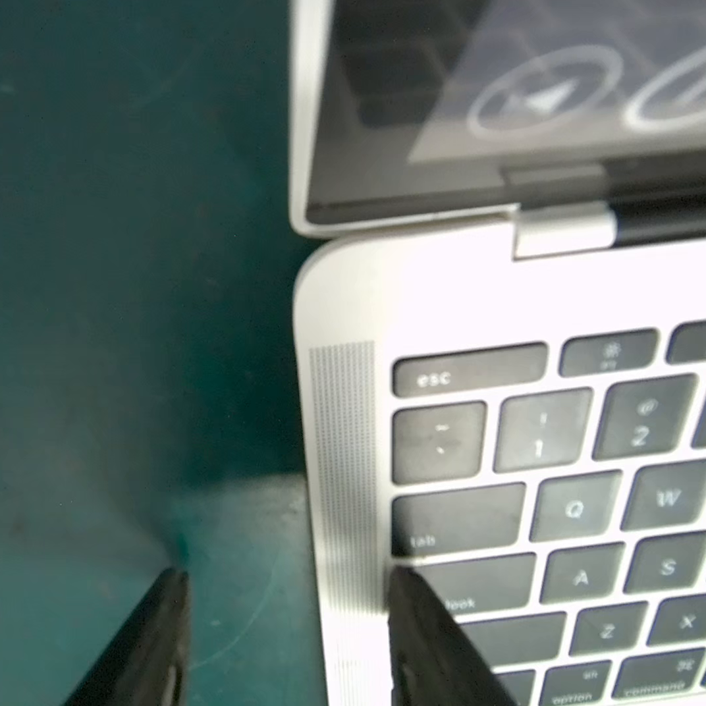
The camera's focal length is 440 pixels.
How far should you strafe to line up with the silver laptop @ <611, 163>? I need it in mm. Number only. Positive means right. 48
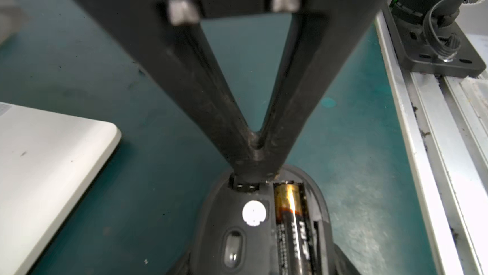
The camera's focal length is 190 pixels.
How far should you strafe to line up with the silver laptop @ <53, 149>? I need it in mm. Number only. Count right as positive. -136
